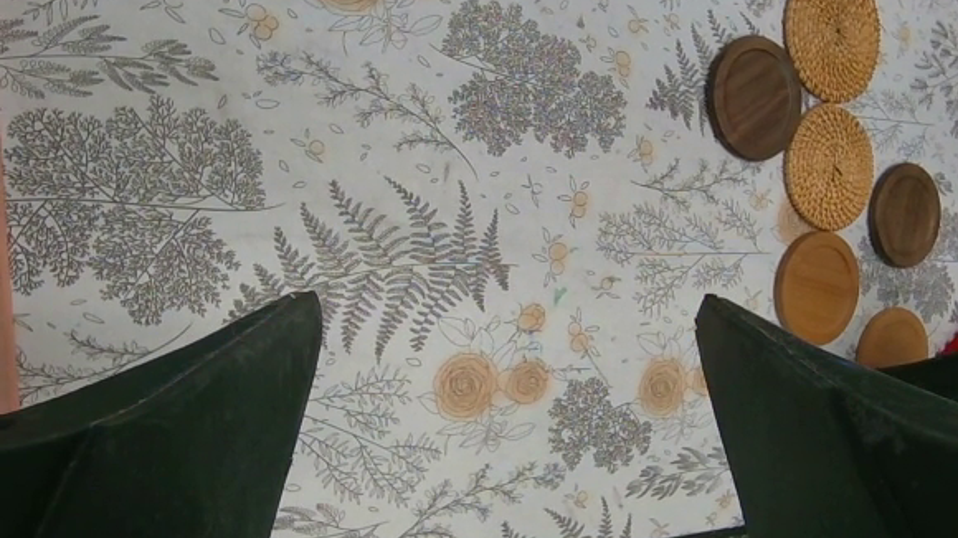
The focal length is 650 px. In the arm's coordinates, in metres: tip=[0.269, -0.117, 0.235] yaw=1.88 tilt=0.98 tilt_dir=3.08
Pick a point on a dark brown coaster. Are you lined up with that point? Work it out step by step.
Dark brown coaster: at (757, 101)
Where the gripper would land if it went straight down: (318, 266)
Gap right in the image ≈ 0.302 m
Gap up in the image ≈ 0.114 m
Image right, in the arm's axes = (cos(yaw), sin(yaw)) = (cos(1.88), sin(1.88)) = (-0.304, 0.953)
Image up, in the arm's axes = (-sin(yaw), cos(yaw)) = (-0.953, -0.304)
Move = gap right · image right + gap up · image up = 0.302 · (-0.304, 0.953) + 0.114 · (-0.953, -0.304) = (-0.200, 0.253) m
Target = tip + move = (0.269, -0.117) + (-0.200, 0.253) = (0.069, 0.136) m
Length of the move = √((-0.200)² + 0.253²) = 0.323 m
Lined up (within 0.02 m)? 0.323 ≥ 0.02, so no
